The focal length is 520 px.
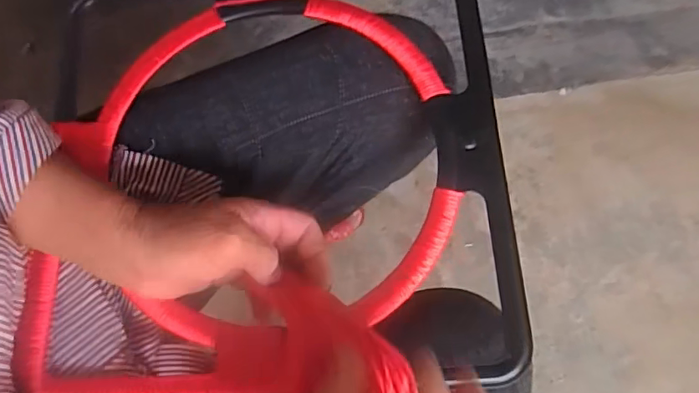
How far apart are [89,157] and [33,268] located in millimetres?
88

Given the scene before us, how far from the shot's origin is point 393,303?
35.0 centimetres

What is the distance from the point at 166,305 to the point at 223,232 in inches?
3.20

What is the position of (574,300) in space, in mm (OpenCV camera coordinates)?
(336, 157, 843)

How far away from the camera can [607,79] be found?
0.969 metres

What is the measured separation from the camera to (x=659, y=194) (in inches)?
35.81

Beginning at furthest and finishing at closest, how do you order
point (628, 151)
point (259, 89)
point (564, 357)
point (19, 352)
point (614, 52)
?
point (614, 52) → point (628, 151) → point (564, 357) → point (259, 89) → point (19, 352)

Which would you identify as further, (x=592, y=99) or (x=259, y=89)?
(x=592, y=99)

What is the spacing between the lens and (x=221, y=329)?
1.120ft

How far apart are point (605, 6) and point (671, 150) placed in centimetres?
34.5

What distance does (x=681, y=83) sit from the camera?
97.2 centimetres

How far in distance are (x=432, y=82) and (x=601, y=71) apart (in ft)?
2.329

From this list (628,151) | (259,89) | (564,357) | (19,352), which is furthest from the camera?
(628,151)

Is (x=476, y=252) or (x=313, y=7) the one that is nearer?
(x=313, y=7)

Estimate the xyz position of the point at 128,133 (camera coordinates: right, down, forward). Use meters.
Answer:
(-0.165, -0.047, 0.374)

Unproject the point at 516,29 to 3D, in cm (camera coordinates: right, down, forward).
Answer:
(31.4, -31.9, 104.3)

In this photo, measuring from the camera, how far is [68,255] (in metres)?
0.323

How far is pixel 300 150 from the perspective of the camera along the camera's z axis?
0.396 meters

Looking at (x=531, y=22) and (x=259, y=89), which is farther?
(x=531, y=22)

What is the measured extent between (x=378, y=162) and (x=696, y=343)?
67.7 cm

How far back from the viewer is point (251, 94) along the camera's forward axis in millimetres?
381

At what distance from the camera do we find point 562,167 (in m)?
0.906

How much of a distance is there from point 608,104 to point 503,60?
7.65 inches
